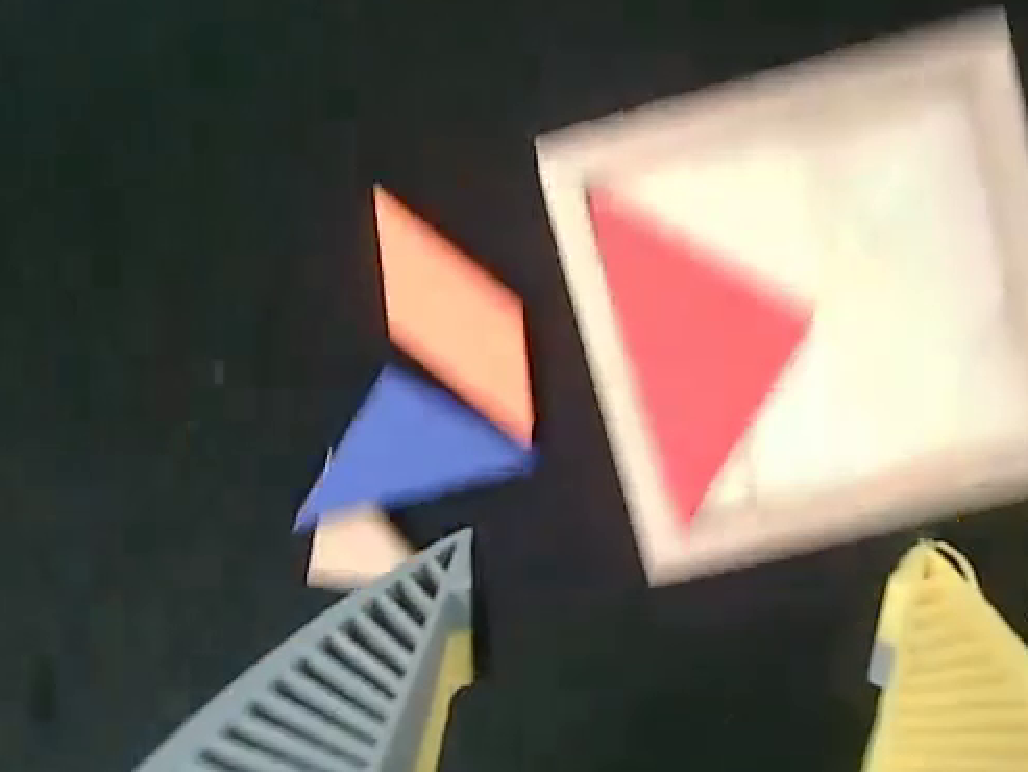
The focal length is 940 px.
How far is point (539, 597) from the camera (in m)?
0.266
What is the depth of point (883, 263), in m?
0.253
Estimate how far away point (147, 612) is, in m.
0.268
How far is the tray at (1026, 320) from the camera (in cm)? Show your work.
True size ≈ 12.7 cm
Edges: (766, 74), (876, 533)
Apparent size = √((876 − 766)² + (533 − 74)²) = 472 px
Depth = focal length × true size ÷ apparent size = 940 × 12.7 ÷ 472 = 25.3 cm
